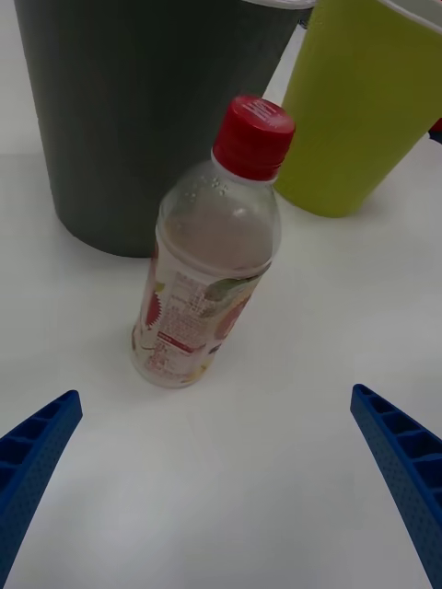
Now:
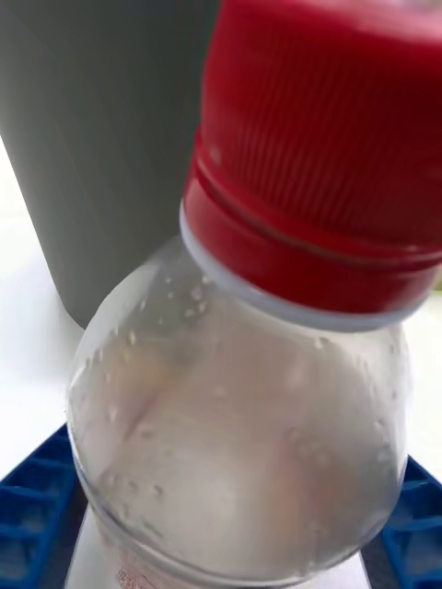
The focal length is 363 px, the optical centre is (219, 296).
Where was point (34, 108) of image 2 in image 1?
[86, 92]
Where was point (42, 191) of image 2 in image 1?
[76, 141]
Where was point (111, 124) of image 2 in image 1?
[136, 105]
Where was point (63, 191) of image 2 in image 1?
[94, 142]
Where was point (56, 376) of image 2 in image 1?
[73, 274]
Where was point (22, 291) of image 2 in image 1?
[30, 217]
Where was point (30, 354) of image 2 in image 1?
[51, 260]
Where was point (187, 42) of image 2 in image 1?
[184, 69]
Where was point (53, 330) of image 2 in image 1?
[63, 244]
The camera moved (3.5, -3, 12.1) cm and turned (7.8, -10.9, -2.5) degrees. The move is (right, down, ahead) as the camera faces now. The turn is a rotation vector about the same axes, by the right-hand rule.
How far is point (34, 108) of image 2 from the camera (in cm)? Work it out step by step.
Match in image 1: (86, 92)
Lens distortion: small
Corrected for the turn = (86, 92) rotated by (-7.8, 10.9, 2.5) degrees = (173, 157)
Shift in x = 173 − 34 = 139 px
Pixels from centre = 173 − 219 = -46 px
Depth = (focal length × move right − pixels from centre × move ahead) / shift = (363 × 3.5 − (-46) × 12.1) / 139 = (1270.5 − (-556.6)) / 139 = 1827.1 / 139 = 13.1 cm
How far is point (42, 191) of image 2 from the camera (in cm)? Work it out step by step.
Match in image 1: (76, 141)
Lens distortion: small
Corrected for the turn = (76, 141) rotated by (-7.8, 10.9, 2.5) degrees = (161, 199)
Shift in x = 161 − 42 = 119 px
Pixels from centre = 161 − 219 = -58 px
Depth = (focal length × move right − pixels from centre × move ahead) / shift = (363 × 3.5 − (-58) × 12.1) / 119 = (1270.5 − (-701.8)) / 119 = 1972.3 / 119 = 16.6 cm
